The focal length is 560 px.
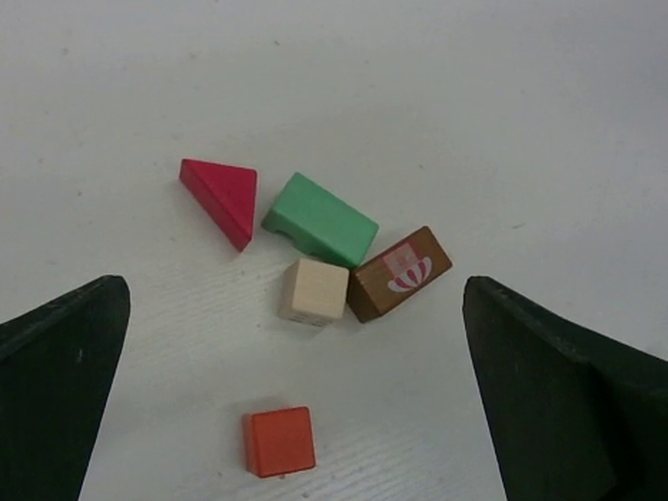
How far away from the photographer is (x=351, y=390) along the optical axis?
0.33 m

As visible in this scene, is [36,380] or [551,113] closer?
[36,380]

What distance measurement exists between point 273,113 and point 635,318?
1.014ft

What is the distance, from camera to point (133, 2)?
1.141ft

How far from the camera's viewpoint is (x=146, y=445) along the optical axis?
0.29 meters

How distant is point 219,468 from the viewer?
0.30 metres

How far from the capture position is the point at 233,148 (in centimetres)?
34.6

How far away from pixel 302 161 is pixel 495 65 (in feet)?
0.64

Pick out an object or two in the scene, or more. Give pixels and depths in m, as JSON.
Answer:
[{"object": "brown printed brick", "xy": [399, 274], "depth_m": 0.328}, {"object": "cream cube", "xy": [315, 291], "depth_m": 0.307}, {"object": "magenta prism", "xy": [220, 198], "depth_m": 0.303}, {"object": "green brick", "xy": [321, 219], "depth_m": 0.321}]

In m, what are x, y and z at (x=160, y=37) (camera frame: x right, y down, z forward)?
(-0.111, -0.136, 0.348)

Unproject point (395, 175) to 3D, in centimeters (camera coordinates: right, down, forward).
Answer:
(4.2, -5.2, 38.6)

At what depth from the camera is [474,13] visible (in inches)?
17.70

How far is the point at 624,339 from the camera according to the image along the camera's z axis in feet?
1.37

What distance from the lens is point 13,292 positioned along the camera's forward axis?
282mm

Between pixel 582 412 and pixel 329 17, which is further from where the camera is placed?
pixel 329 17

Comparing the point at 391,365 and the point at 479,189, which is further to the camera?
the point at 479,189

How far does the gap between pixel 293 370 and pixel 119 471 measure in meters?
0.10

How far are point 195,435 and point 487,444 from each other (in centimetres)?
18.0
